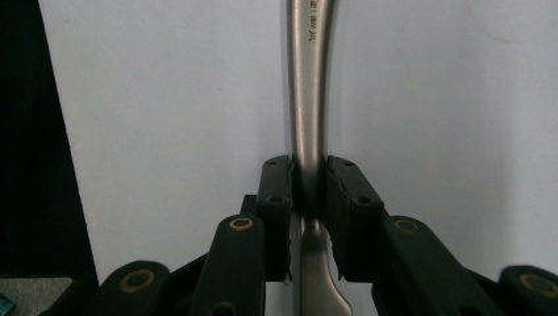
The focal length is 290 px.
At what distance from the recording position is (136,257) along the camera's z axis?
4.33 inches

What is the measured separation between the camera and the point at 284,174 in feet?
0.269

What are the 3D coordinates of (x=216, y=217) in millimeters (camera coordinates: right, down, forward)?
(-23, 22, 108)

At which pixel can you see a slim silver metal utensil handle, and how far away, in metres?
[307, 124], 0.089 metres

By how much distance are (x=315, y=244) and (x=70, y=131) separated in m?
0.095

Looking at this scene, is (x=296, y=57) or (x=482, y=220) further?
(x=482, y=220)

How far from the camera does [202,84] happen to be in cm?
10.1

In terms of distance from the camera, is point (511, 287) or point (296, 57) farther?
point (296, 57)

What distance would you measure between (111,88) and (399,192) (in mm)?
112

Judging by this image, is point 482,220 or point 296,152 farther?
point 482,220

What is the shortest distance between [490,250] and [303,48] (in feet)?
0.349

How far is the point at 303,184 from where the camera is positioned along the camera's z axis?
0.088m

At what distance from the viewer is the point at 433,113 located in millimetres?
104

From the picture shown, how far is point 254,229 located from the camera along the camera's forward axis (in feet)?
0.214

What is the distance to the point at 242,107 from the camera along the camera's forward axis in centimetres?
10.2

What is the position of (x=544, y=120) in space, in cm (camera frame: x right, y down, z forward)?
(9.8, -1.4, 10.4)

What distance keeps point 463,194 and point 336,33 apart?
0.252 ft

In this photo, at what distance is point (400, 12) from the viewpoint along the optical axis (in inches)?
3.86
